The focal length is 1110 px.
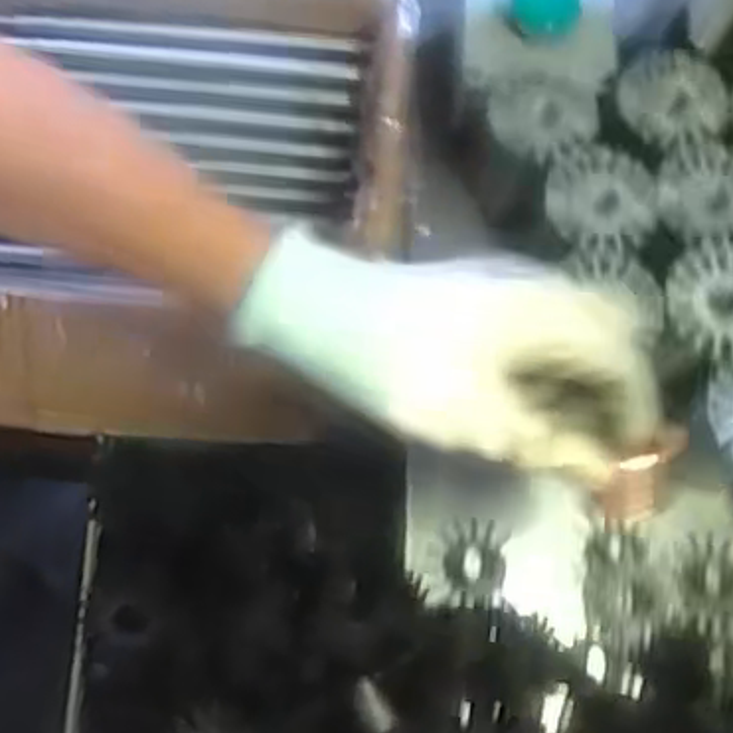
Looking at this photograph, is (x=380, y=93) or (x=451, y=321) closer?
(x=451, y=321)

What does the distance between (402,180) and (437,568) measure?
20.4 cm

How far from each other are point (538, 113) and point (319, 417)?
190 millimetres

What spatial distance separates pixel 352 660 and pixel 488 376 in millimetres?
179

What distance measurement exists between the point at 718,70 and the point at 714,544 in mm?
239

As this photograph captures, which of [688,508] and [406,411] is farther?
[688,508]

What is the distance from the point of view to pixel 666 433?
435mm

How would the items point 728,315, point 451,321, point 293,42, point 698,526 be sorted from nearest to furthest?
point 451,321, point 728,315, point 698,526, point 293,42

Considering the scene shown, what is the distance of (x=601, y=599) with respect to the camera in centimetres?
54.0

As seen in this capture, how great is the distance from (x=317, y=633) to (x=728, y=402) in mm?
214

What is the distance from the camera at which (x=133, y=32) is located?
25.62 inches

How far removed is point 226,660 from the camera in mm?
549

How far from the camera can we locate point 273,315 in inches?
16.02

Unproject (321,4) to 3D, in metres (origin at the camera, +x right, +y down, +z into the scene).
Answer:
(-0.026, -0.210, 0.637)

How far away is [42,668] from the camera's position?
1145 millimetres

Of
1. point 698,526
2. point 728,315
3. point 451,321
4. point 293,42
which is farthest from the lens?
point 293,42

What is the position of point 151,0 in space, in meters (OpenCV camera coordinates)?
(-0.127, -0.216, 0.643)

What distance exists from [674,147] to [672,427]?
17.1cm

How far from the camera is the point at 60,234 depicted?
1.376 feet

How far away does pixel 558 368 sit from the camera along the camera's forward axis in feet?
1.327

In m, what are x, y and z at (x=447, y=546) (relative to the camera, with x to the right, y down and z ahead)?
(0.040, 0.089, 0.561)

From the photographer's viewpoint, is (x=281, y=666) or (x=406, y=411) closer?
(x=406, y=411)

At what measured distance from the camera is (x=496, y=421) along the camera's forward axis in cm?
41.0
